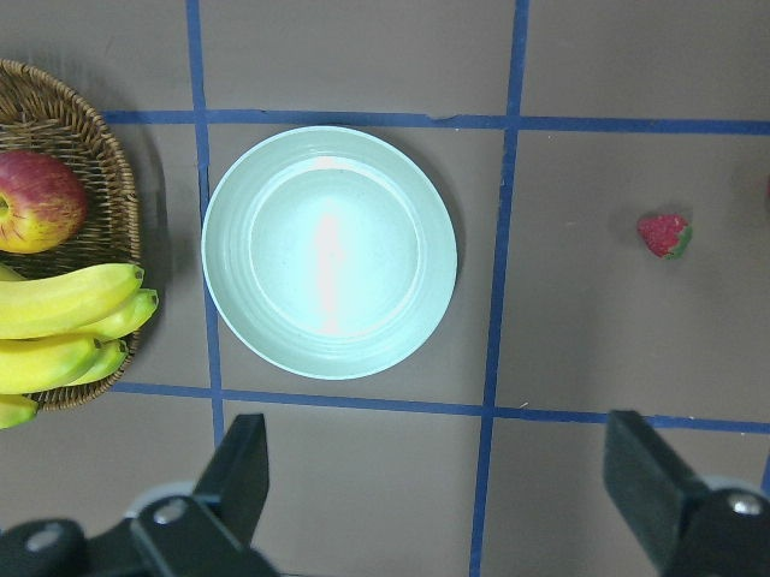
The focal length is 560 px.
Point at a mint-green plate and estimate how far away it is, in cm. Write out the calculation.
Pixel: (330, 251)
Edges: (202, 252), (455, 252)
Apparent size = 455 - 202 = 253 px
Actual size ~ 19.6 cm
Distance = focal length * actual size / apparent size = 560 * 19.6 / 253 = 43.4 cm
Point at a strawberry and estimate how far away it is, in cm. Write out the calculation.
Pixel: (667, 233)
Edges: (664, 214), (664, 257)
Apparent size = 257 - 214 = 43 px
Actual size ~ 3.2 cm
Distance = focal length * actual size / apparent size = 560 * 3.2 / 43 = 41.7 cm
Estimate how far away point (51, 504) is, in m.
0.55
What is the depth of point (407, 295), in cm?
44.8
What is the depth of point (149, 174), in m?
0.45
